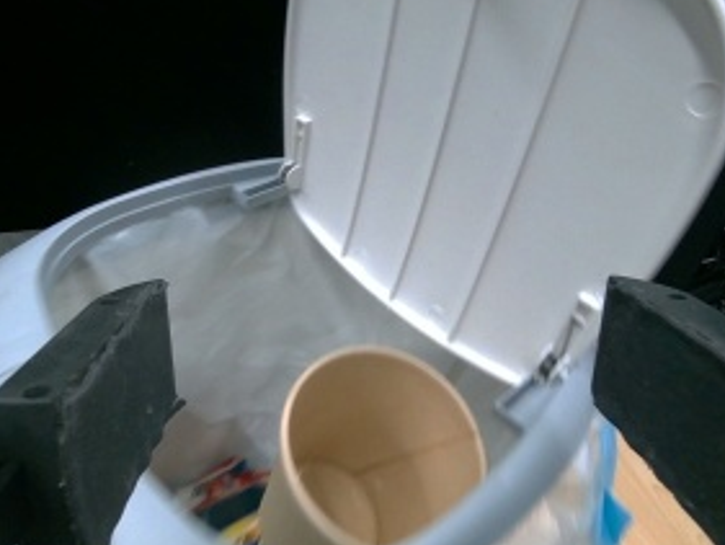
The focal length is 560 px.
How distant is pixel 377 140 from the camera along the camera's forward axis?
0.735ft

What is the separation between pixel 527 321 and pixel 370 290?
0.238 ft

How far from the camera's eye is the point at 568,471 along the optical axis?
6.58 inches

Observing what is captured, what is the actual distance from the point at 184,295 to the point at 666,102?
0.689 feet

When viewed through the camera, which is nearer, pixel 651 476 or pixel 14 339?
pixel 14 339

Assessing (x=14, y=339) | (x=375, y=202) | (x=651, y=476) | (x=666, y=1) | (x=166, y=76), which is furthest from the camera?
(x=166, y=76)

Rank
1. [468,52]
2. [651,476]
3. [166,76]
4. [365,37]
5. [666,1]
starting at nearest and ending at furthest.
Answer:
[666,1]
[468,52]
[365,37]
[651,476]
[166,76]

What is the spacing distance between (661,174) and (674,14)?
0.127 ft

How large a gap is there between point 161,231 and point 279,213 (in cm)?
5.8

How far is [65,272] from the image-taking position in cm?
20.6

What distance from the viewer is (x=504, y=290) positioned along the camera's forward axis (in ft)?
0.663

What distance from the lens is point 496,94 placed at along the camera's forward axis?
0.179 m

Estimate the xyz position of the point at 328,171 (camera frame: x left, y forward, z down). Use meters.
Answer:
(0.015, 0.250, -0.045)

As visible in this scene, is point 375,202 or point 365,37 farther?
point 375,202

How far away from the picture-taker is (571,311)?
18.4cm

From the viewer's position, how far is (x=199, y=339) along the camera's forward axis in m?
0.285

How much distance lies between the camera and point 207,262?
0.266 metres

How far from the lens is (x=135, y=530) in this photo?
124 mm

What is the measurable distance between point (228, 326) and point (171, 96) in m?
1.085

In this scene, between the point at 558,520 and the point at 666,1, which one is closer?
the point at 666,1

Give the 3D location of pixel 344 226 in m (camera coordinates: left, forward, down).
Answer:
(0.008, 0.253, -0.021)

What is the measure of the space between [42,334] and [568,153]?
16.5 centimetres

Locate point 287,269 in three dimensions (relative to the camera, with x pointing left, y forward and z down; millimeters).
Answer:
(39, 287, -1)
